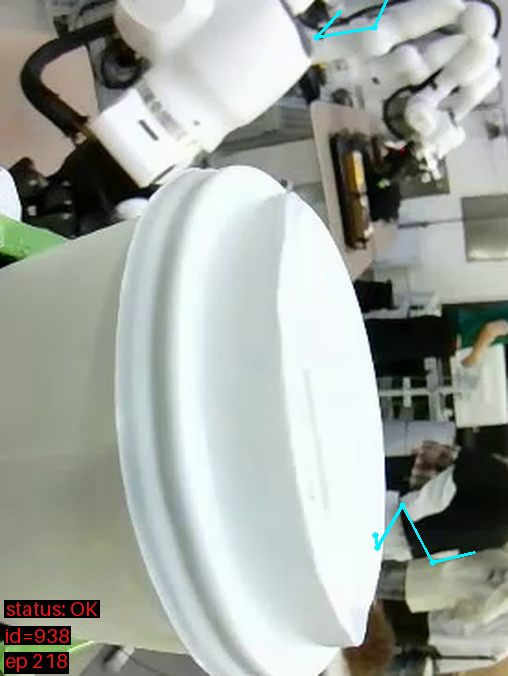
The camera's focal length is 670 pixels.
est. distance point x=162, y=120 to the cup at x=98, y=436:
47 cm
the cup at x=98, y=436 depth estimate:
8 cm
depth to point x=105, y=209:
54 cm
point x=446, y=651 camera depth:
388 cm
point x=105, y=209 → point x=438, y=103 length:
207 cm
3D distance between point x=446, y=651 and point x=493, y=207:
400 cm
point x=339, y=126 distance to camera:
226 cm
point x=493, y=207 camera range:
598 cm
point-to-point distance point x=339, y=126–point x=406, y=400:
304 cm
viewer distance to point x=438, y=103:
230 cm
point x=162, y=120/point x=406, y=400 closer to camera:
Point x=162, y=120
